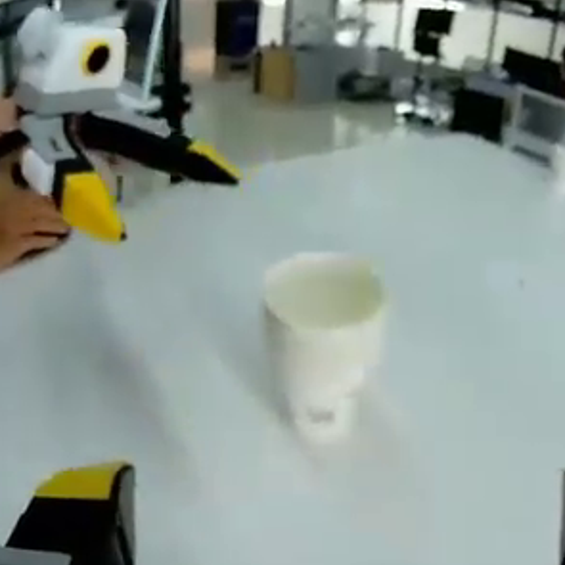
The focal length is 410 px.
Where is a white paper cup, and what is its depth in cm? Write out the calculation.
Location: (326, 301)
Edge pixels: (269, 346), (382, 346)
Size in the image = 382 - 269 = 113 px
Physical size: about 6.5 cm
Distance from the camera = focal length * physical size / size in the image = 410 * 6.5 / 113 = 23.6 cm
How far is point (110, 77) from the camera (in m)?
0.225
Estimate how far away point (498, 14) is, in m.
4.164
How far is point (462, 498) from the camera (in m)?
0.240
